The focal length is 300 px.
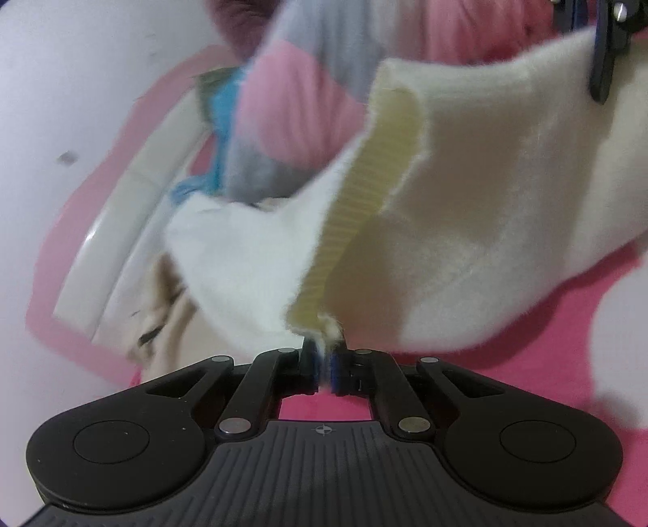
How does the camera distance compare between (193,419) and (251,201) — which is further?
(251,201)

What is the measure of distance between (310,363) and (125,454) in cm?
6.8

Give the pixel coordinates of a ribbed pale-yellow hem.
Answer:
(365,211)

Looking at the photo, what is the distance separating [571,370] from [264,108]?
37.7cm

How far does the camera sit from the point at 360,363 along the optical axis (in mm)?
97

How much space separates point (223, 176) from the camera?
1.382ft

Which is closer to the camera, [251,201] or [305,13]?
[305,13]

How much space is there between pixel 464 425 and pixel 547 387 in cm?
9.1

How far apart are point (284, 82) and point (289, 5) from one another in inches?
3.88

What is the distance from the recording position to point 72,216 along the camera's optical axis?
0.80 metres

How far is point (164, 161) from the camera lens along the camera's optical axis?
1003 millimetres

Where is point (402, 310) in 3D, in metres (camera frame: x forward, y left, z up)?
(0.129, -0.035, -0.020)

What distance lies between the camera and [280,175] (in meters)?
0.41

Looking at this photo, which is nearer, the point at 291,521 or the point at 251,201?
the point at 291,521

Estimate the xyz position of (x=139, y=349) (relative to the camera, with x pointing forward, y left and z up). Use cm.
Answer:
(34.8, 25.1, -11.6)

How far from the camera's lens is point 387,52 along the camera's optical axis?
0.27 metres

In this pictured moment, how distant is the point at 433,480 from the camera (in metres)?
0.04

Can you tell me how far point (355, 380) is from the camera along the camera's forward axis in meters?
0.10
